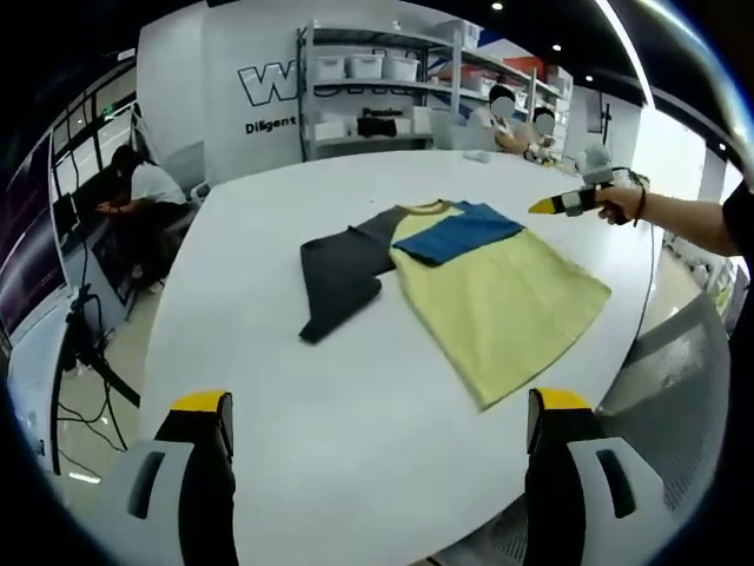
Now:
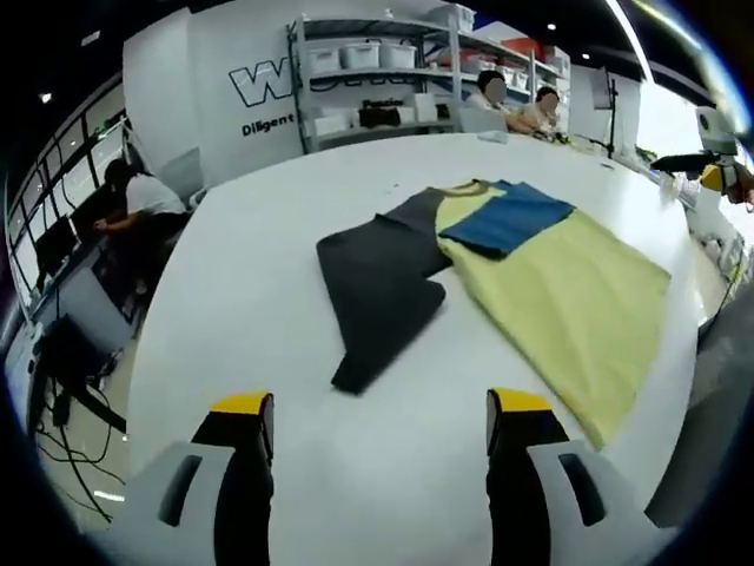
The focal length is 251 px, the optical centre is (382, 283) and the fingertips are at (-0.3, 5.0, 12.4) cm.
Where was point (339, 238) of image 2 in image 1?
[319, 244]
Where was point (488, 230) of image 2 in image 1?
[433, 243]
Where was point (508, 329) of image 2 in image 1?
[424, 317]
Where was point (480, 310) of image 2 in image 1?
[407, 303]
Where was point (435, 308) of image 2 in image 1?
[370, 298]
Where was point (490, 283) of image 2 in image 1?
[419, 283]
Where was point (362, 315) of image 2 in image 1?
[326, 304]
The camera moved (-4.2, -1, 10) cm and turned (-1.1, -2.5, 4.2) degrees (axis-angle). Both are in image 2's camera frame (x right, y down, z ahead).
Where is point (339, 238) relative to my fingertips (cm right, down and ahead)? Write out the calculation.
Same point in image 1: (319, 244)
Lens distortion: too large to triangulate
Depth ~ 31.3 cm
Right of the camera ~ -5.5 cm
Down from the camera ~ -5.7 cm
From the fingertips = (right, down, depth) - fingertips = (-5.5, -5.7, 31.3) - (-0.3, 5.0, 12.4) = (-5.2, -10.7, 18.9) cm
Would closing now pinch that exact spot? no
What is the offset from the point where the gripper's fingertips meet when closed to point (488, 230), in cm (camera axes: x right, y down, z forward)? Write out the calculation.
Same point in image 1: (433, 243)
Lens distortion: too large to triangulate
Depth ~ 30.5 cm
Right of the camera ~ 14.0 cm
Down from the camera ~ -7.0 cm
From the fingertips = (right, down, depth) - fingertips = (14.0, -7.0, 30.5) - (-0.3, 5.0, 12.4) = (14.3, -12.0, 18.1) cm
Would closing now pinch that exact spot? no
